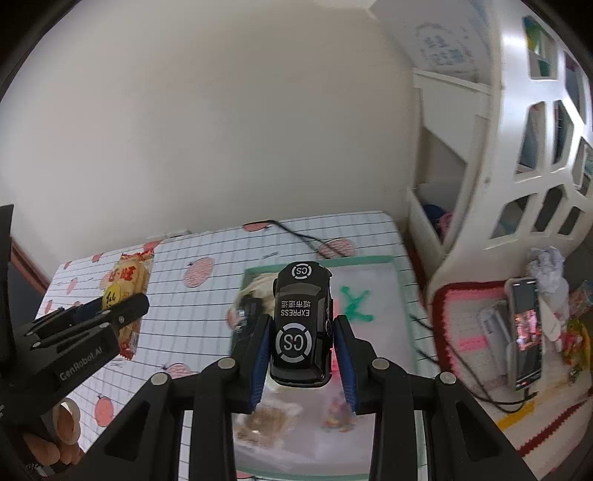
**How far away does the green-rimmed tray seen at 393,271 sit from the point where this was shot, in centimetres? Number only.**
31.7

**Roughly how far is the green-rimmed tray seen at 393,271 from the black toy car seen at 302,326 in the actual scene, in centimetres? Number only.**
25.7

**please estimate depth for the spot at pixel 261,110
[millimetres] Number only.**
355

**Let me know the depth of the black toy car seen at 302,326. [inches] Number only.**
4.0

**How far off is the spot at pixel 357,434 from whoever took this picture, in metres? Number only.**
0.196

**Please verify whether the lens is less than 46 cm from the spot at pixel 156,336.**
Yes.

